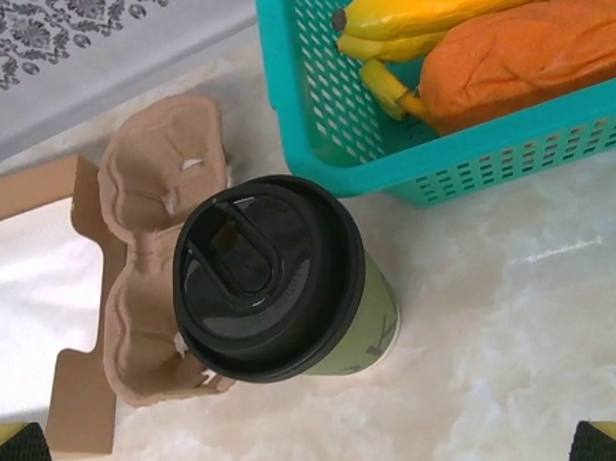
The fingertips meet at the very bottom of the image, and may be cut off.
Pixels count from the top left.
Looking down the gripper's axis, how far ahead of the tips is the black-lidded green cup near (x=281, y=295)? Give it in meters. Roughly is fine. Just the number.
0.11
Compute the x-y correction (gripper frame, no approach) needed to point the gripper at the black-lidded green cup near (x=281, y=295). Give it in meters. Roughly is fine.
0.01 left, then 0.03 down
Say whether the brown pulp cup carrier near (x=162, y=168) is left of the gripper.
Yep.
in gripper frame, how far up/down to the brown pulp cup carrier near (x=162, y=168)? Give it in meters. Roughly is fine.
0.05 down
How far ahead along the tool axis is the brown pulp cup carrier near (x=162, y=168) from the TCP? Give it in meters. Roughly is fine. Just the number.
0.33
